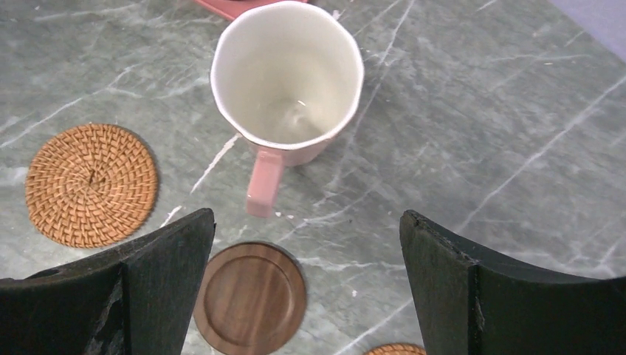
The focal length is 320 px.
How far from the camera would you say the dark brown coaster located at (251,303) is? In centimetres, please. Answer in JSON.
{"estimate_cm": 25.6}
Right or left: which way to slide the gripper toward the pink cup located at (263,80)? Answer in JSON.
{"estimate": "left"}
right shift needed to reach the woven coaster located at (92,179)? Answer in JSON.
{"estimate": false}
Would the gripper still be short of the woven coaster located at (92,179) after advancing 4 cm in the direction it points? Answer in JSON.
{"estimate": true}
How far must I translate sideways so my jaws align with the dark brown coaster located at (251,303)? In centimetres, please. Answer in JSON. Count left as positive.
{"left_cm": 4.8}
